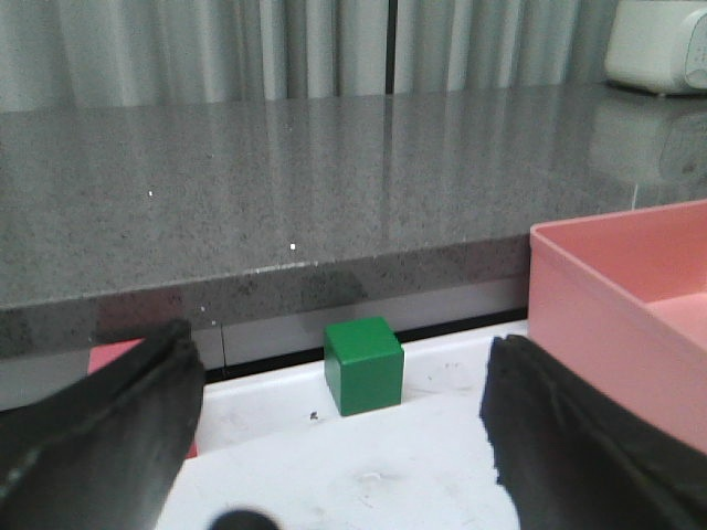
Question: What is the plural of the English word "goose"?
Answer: Geese

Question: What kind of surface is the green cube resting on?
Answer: It is resting on a flat white surface.

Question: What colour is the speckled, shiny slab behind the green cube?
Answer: The speckled slab is grey.

Question: In terms of depth, which comes first from the camera: the green cube at <363, 366> or the spot at <554, 463>?
Answer: the spot at <554, 463>

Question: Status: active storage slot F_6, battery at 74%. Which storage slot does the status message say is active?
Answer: Slot F_6

Question: In this picture, how far from the camera is the spot at <278, 35>? Answer in centimetres.
Answer: 93.8 centimetres

Question: How far does the camera sit from the spot at <56, 469>? Answer in centimetres.
Answer: 6.7 centimetres

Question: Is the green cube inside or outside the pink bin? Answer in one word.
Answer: Outside

